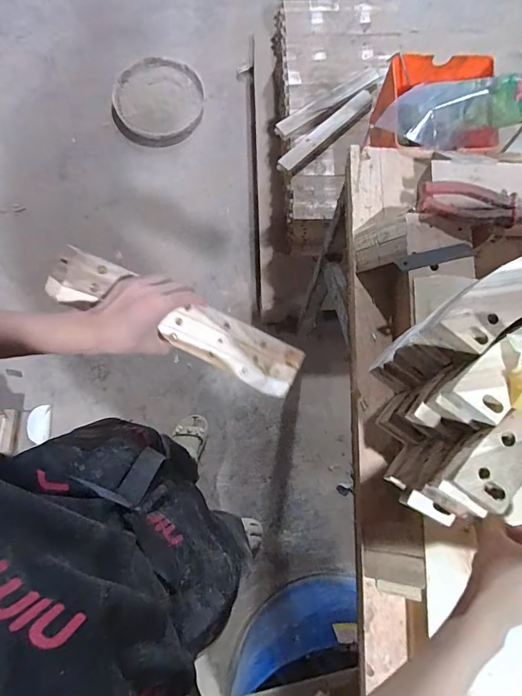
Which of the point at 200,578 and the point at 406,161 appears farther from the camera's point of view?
the point at 406,161

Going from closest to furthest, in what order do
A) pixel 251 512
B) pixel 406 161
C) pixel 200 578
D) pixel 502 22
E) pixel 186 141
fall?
pixel 200 578 → pixel 406 161 → pixel 251 512 → pixel 186 141 → pixel 502 22

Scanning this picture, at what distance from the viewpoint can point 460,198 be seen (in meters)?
0.53

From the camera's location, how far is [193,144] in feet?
5.13

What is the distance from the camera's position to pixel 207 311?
0.51 meters

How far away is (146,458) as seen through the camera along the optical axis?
1.534ft

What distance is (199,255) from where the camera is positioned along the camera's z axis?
4.768 ft

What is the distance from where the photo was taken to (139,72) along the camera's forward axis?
1.58 metres

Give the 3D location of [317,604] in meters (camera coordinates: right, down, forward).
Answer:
(0.137, 0.620, 0.989)

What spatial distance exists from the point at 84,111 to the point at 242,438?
1271mm

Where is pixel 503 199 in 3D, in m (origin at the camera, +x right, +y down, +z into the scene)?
(0.293, -0.177, 0.519)

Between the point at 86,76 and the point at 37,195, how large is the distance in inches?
19.78

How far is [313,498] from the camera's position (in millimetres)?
1280

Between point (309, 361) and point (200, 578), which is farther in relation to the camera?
point (309, 361)

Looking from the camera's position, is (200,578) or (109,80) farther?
(109,80)

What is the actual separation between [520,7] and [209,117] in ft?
4.42

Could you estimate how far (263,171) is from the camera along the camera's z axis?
139.6 cm

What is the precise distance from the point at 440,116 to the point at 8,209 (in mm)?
1396

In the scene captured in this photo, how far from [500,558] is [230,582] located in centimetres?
29.5

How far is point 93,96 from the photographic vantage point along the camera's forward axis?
1.56m

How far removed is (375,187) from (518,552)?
46.3cm

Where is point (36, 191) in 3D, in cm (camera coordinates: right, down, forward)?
(-76.6, -52.9, 148.4)

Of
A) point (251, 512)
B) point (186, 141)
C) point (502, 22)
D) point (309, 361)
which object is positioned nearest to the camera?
point (251, 512)
